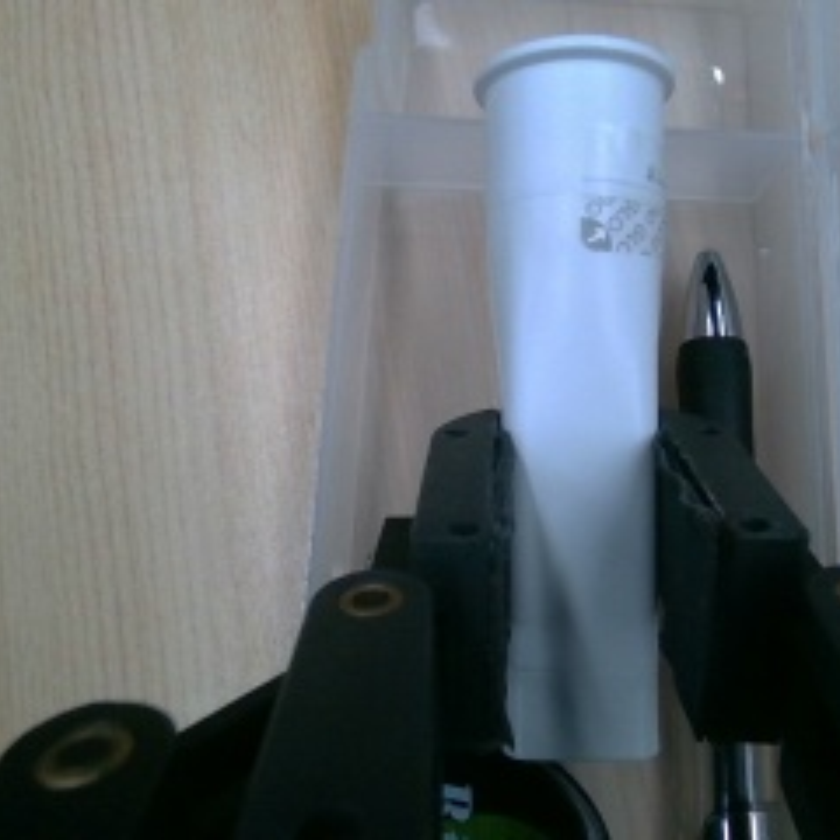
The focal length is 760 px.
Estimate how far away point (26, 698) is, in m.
0.115
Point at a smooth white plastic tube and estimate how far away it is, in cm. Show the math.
Location: (572, 92)
Edges: (502, 397), (656, 397)
Size in the image = 656 - 502 = 154 px
Real size ≈ 1.9 cm
Distance = focal length * real size / size in the image = 760 * 1.9 / 154 = 9.4 cm
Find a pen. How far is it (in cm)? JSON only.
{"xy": [712, 369], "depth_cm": 9.9}
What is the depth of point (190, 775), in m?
0.060
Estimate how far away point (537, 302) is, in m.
0.094
